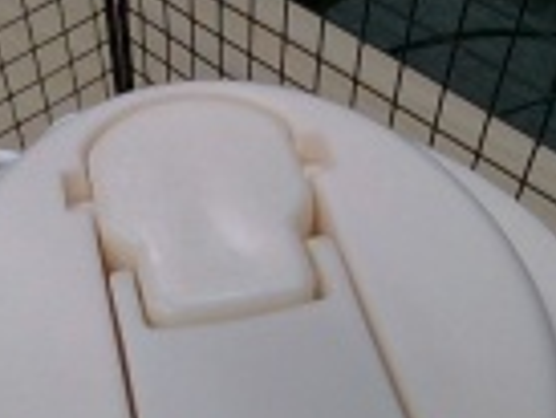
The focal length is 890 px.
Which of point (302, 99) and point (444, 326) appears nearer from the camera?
point (444, 326)

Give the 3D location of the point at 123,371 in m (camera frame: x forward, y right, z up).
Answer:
(0.080, -0.014, -0.015)

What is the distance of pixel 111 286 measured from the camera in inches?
3.38

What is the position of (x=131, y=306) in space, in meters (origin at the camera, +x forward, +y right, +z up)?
(0.084, -0.014, -0.009)

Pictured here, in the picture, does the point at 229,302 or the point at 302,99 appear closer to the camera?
the point at 229,302

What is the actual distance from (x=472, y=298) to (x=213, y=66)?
1.036 ft

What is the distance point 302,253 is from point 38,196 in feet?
0.094

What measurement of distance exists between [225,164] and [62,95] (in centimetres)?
30.4

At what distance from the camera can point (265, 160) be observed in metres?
0.097

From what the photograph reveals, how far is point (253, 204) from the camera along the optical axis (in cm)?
9.3

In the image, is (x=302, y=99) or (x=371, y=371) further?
(x=302, y=99)

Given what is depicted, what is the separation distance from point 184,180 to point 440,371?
0.033m

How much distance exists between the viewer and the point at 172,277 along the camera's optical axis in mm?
86

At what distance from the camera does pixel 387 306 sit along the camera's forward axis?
86 mm

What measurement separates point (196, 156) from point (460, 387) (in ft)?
0.121

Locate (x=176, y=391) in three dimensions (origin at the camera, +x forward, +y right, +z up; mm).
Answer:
(78, -9, -16)

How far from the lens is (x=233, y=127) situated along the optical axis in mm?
100

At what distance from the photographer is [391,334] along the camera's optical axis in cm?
8.4

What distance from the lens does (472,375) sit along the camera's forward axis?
8.2cm

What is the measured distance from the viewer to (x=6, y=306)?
0.269ft
